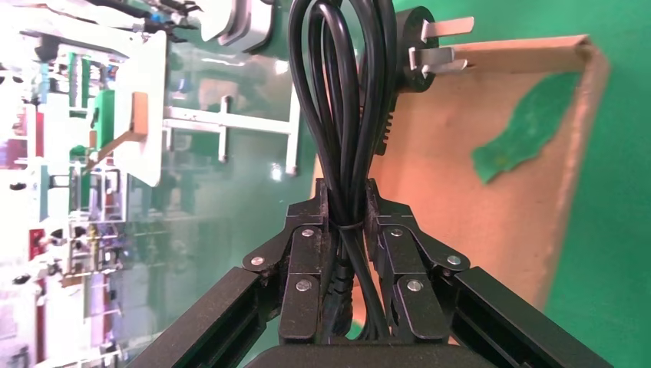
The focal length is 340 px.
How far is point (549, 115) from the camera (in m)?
0.238
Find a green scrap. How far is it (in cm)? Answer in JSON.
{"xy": [525, 130], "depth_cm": 25.0}
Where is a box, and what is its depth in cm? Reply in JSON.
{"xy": [460, 185], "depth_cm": 29.0}
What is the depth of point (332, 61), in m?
0.137
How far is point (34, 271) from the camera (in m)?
3.220
